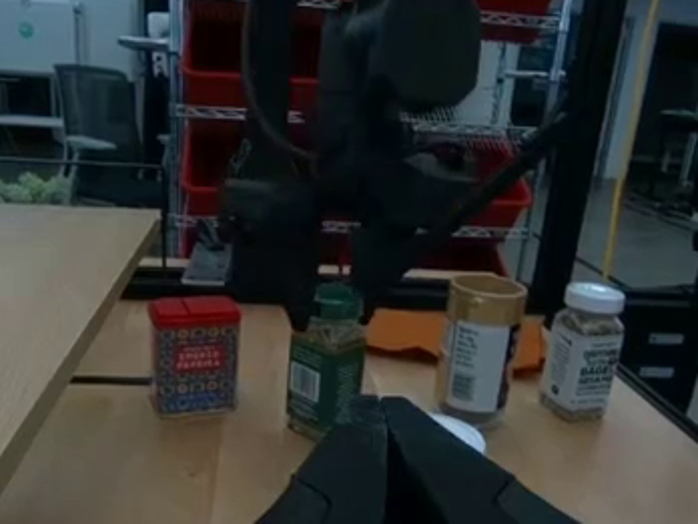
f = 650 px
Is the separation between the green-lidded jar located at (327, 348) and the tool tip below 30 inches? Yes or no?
Yes
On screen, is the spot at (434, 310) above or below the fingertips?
Above
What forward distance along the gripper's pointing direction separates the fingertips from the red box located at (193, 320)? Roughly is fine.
35 centimeters
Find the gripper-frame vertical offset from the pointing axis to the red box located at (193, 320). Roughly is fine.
11 centimeters down
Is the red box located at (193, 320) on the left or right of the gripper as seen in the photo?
Left
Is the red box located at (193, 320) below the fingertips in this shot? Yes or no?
No
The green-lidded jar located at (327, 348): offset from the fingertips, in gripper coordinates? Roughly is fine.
1 centimeter left, 12 centimeters down, 32 centimeters forward
